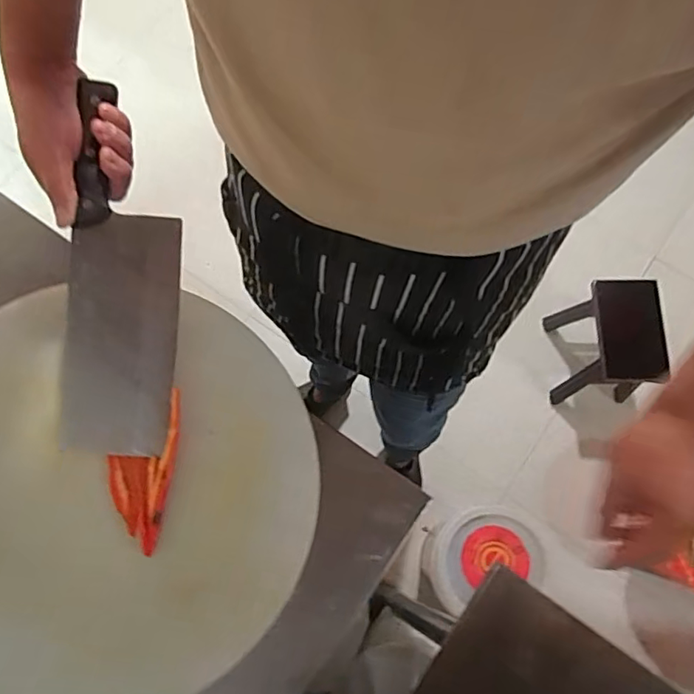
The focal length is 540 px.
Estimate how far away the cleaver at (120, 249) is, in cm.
46.5
